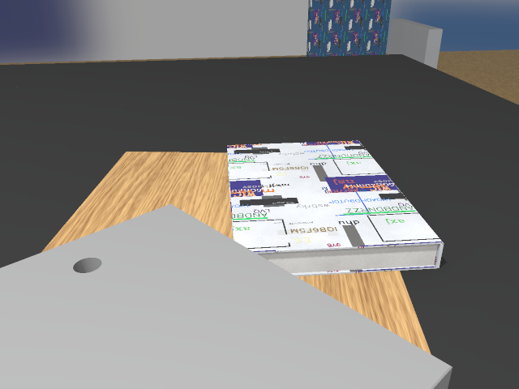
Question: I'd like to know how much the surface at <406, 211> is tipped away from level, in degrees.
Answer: 0

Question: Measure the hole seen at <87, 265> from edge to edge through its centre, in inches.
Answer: 0.5

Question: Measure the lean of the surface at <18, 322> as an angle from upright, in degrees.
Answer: 90

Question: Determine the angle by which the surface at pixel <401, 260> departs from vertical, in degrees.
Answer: 0

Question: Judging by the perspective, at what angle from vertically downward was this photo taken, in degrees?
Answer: 64

